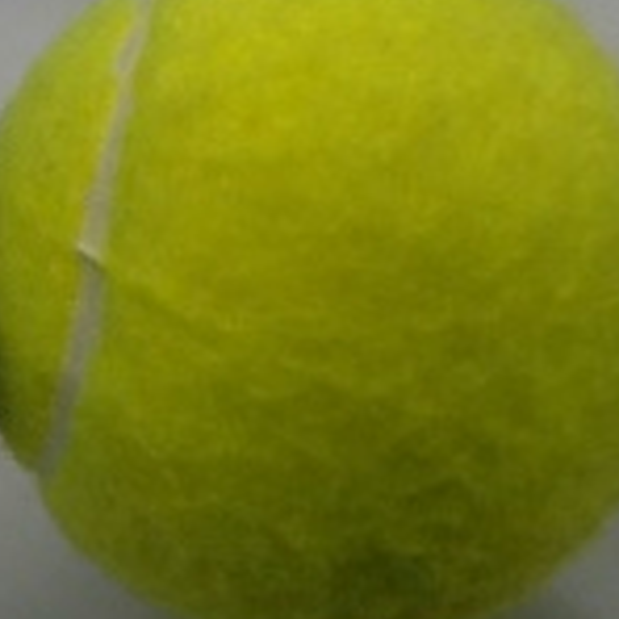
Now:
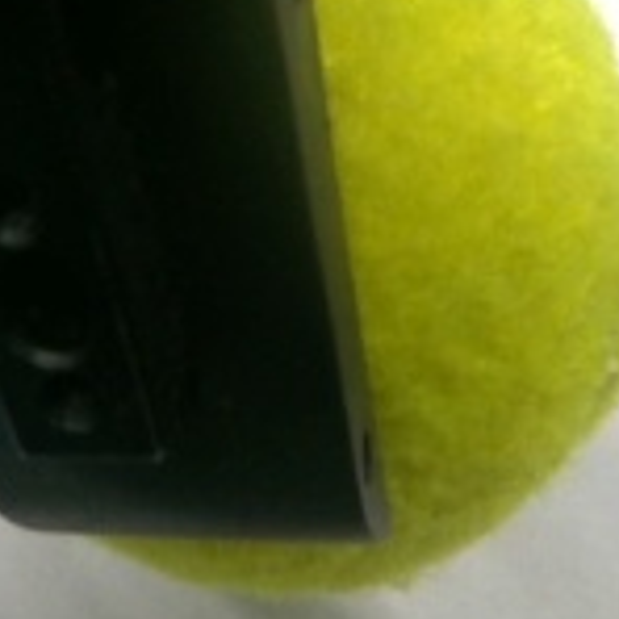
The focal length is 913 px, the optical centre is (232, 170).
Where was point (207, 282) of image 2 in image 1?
moved
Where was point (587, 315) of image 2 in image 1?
moved
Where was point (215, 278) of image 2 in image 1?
moved
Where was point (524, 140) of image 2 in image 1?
moved
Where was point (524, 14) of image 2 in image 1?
moved
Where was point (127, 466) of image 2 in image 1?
moved
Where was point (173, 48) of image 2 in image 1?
moved
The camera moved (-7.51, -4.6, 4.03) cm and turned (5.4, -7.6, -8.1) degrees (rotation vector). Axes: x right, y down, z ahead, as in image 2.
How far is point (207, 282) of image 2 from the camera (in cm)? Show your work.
Match in image 1: it moved, so can't triangulate
Estimated depth ≈ 4.0 cm
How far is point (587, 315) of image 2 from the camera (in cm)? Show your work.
Match in image 1: it moved, so can't triangulate
Estimated depth ≈ 5.6 cm
